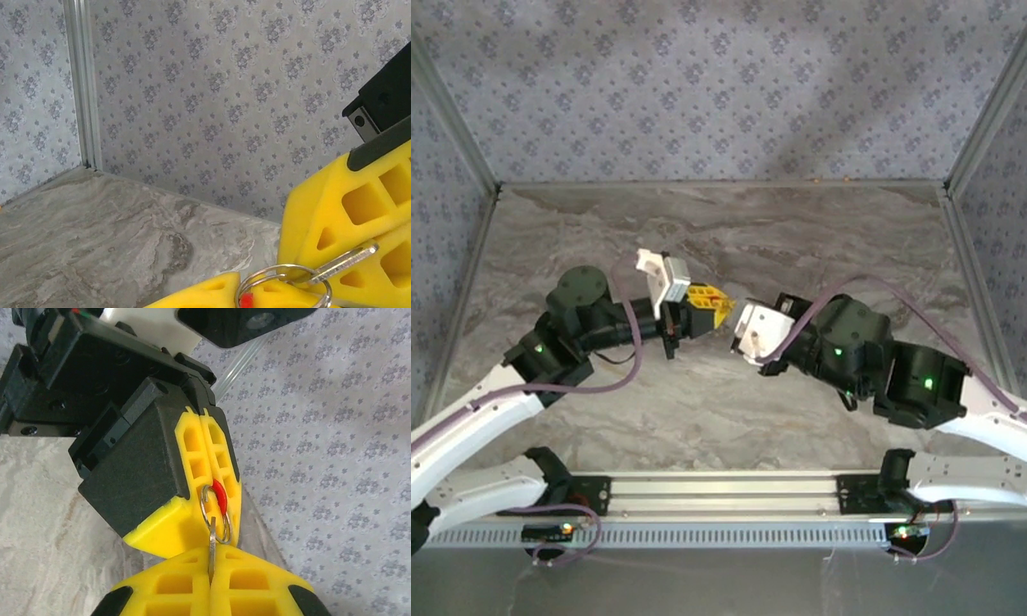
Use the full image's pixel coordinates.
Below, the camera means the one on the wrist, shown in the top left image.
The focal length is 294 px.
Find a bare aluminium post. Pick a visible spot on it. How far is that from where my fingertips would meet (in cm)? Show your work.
Where the fingertips would meet: pixel (242, 290), depth ~ 9.3 cm
Bare aluminium post: pixel (82, 83), depth ~ 76.5 cm
Forward = object depth - fingertip depth = 76.5 - 9.3 = 67.2 cm
Right of the fingertips ~ -41.1 cm
Down from the fingertips ~ -28.9 cm
Straight-line distance = sqrt(forward**2 + right**2 + down**2) = sqrt(67.2**2 + (-41.1)**2 + (-28.9)**2) = 83.9 cm
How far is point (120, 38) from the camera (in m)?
0.711
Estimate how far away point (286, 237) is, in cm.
9.6
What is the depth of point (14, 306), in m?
0.444
